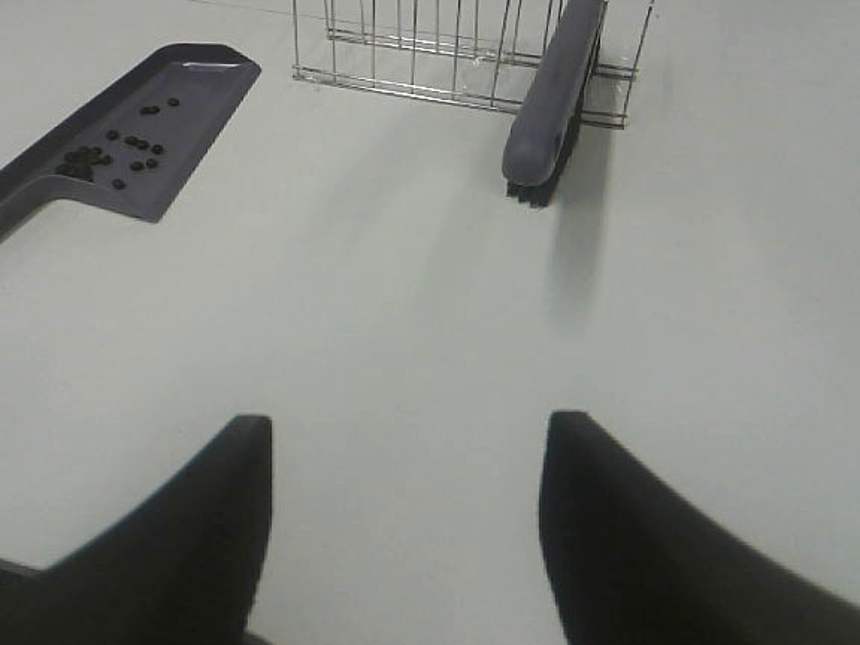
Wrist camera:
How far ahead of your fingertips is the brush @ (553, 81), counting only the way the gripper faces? 36.3 cm
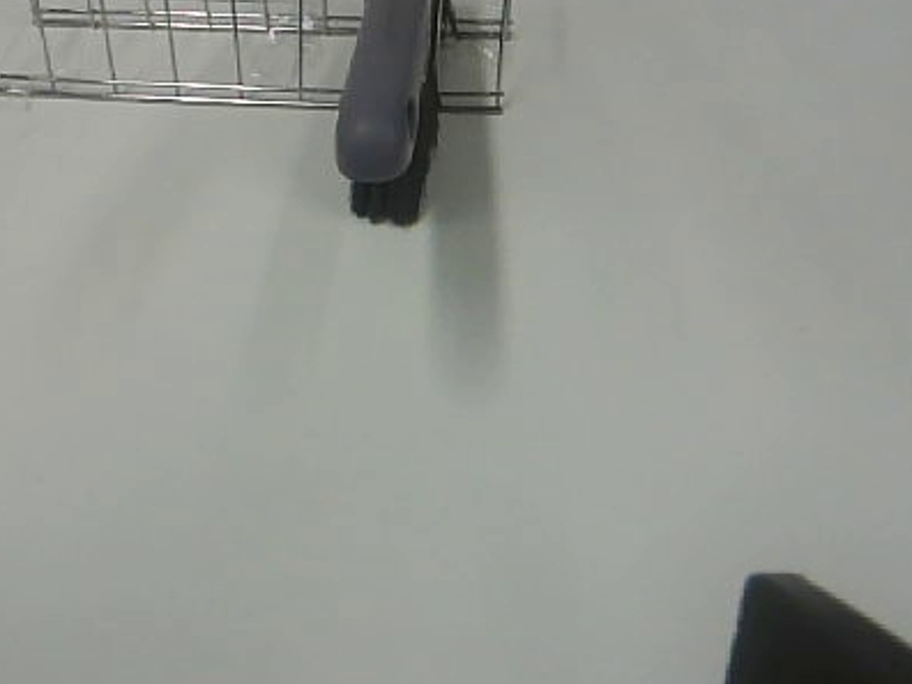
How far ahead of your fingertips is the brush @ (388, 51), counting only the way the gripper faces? 37.3 cm
